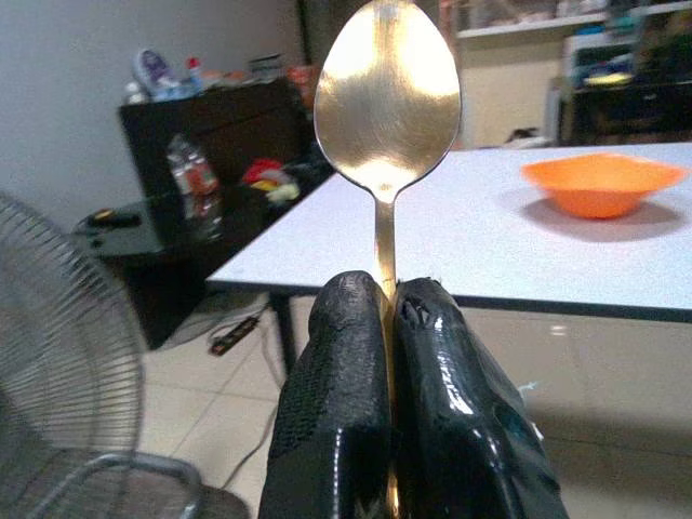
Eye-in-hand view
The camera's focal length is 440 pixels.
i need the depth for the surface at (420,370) 0.066 metres.
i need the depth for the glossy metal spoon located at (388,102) 0.121 metres.
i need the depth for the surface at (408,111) 0.120 metres.
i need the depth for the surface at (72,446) 0.429 metres.
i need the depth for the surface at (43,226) 0.414 metres.
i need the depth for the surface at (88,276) 0.447 metres.
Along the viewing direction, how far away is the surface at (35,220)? 0.409 metres.
